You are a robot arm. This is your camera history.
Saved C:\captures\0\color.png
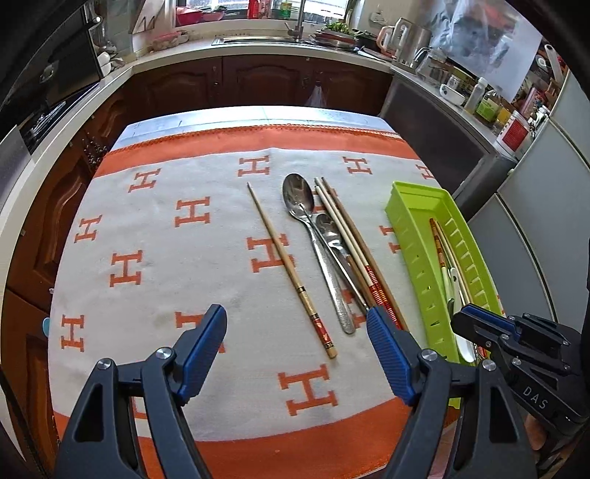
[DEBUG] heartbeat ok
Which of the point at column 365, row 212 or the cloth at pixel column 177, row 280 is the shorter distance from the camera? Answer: the cloth at pixel column 177, row 280
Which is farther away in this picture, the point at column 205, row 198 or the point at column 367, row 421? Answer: the point at column 205, row 198
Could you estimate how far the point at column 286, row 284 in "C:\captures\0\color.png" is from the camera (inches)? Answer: 9.1 inches
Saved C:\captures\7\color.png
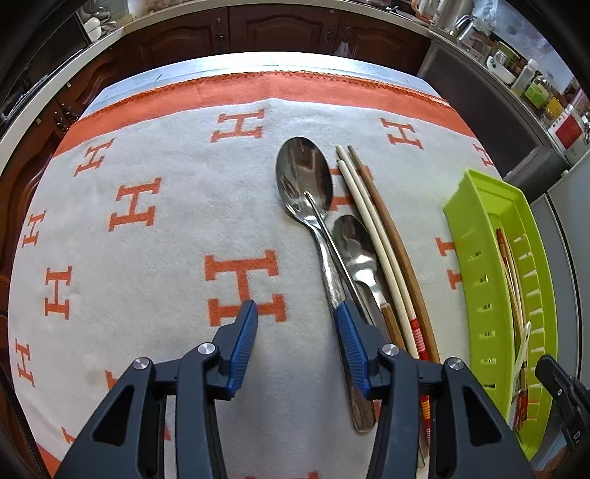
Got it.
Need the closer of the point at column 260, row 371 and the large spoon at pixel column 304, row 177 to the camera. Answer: the point at column 260, row 371
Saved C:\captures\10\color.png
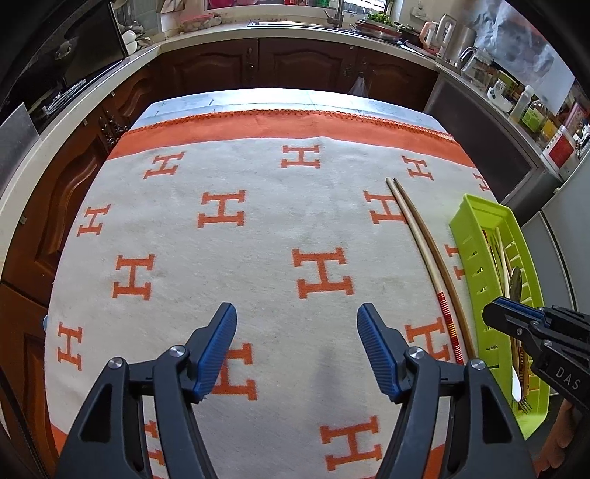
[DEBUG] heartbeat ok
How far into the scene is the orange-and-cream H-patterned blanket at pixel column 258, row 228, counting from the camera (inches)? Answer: 8.1 inches
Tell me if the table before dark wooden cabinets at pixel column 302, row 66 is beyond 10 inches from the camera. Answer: yep
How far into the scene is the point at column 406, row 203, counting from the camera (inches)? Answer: 9.5 inches
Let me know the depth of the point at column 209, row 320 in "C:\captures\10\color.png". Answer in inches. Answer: 6.4 inches
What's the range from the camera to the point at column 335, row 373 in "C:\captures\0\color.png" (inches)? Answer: 7.4 inches
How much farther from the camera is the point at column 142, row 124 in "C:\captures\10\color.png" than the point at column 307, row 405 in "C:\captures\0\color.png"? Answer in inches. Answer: 4.9 inches
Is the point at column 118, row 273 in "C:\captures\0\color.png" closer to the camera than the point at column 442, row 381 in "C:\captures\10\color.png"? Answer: nope
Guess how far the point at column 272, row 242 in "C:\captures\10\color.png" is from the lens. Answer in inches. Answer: 7.9 inches
